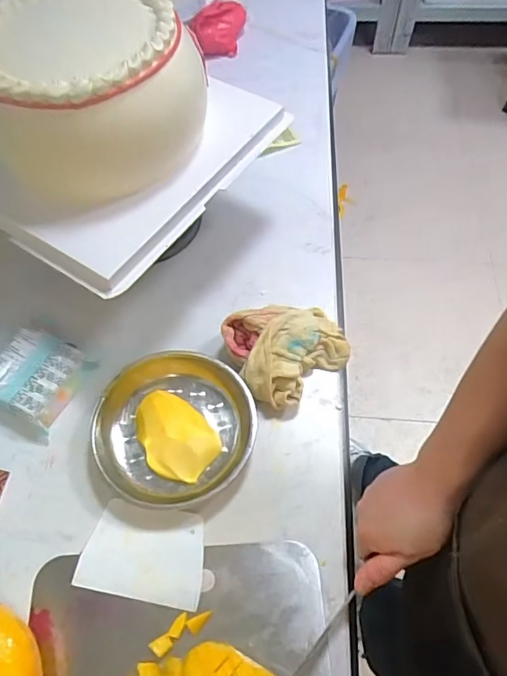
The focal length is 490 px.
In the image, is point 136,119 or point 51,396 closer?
point 136,119

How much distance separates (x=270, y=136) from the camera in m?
0.646

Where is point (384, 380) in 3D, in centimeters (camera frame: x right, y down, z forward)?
(40.3, 13.2, 152.2)

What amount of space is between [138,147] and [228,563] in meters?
0.444

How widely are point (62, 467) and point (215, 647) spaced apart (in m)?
0.260

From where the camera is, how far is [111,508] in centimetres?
53.7

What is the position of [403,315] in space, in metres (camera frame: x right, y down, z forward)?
(0.509, -0.075, 1.683)

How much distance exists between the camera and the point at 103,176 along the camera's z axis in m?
0.517

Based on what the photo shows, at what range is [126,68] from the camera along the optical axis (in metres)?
0.473

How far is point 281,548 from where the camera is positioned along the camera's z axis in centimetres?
51.6

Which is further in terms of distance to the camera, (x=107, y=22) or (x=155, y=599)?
(x=107, y=22)

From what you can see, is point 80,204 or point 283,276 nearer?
point 80,204

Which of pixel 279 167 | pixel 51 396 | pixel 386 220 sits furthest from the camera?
pixel 386 220

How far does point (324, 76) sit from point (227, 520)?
80.3cm

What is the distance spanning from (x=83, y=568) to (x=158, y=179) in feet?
1.410

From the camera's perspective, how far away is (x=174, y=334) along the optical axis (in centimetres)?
66.6

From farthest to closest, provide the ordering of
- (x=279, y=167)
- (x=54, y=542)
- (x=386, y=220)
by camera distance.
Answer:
(x=386, y=220) → (x=279, y=167) → (x=54, y=542)

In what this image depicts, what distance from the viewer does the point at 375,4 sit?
194.1cm

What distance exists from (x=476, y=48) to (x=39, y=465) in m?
2.381

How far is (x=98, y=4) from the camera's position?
1.849 feet

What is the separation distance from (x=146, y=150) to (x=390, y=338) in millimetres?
1262

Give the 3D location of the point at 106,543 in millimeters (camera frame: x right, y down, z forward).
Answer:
(-159, 223, 520)

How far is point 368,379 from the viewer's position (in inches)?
59.50
